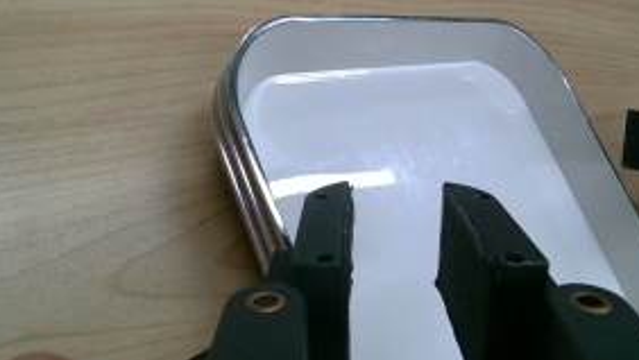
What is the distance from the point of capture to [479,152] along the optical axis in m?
0.191

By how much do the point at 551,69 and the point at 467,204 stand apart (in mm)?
148

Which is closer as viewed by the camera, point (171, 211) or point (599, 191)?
point (171, 211)

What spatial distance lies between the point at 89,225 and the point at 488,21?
0.511ft

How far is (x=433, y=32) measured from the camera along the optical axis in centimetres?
17.8

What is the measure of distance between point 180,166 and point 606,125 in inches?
9.73

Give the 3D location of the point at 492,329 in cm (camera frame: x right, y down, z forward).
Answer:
(2.5, 2.2, 6.9)

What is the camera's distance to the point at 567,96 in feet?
0.659

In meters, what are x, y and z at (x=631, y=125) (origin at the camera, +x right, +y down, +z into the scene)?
(0.124, -0.022, 0.187)

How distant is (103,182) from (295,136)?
56mm

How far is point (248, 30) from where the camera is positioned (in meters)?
0.171

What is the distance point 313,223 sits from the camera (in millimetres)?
88

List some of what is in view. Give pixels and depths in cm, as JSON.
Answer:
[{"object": "tray", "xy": [418, 118], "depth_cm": 18.3}]

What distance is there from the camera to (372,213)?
15.9 cm

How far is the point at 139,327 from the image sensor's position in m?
0.118

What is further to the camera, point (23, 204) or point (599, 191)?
point (599, 191)

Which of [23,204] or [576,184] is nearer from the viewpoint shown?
[23,204]

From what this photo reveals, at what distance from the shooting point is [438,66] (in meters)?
0.198
